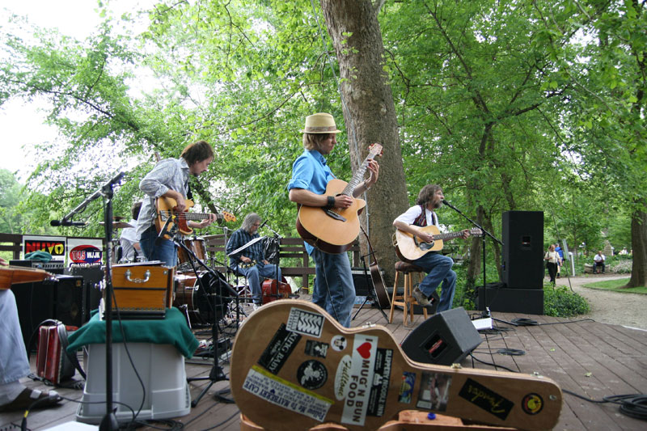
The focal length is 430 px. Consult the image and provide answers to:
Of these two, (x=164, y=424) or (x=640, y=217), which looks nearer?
(x=164, y=424)

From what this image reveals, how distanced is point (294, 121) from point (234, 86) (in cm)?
906

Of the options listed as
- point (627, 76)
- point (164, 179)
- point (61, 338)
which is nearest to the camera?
point (61, 338)

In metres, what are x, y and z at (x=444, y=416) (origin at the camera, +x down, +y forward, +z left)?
(0.94, 1.99, -0.56)

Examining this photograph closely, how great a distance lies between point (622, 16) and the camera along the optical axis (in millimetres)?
4840

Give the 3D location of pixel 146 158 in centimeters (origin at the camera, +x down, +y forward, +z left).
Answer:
(-227, 1691, 699)

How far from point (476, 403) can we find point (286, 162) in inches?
402

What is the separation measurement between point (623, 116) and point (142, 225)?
6.02 metres

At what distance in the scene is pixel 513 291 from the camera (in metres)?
7.12

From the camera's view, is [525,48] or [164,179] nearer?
[164,179]

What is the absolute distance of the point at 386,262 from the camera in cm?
728

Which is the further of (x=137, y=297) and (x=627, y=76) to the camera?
(x=627, y=76)

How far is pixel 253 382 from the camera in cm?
194

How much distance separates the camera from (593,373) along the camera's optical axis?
11.7 ft

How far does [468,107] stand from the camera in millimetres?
10211

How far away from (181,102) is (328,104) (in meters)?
13.4

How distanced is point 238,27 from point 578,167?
8314 mm

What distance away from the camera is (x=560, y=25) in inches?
306

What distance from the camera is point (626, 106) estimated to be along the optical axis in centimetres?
625

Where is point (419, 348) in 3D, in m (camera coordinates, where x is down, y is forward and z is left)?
(0.87, 2.78, -0.62)

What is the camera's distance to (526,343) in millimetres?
4770

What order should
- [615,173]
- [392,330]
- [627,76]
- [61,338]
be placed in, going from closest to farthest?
1. [61,338]
2. [392,330]
3. [627,76]
4. [615,173]

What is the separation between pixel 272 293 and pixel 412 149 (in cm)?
554
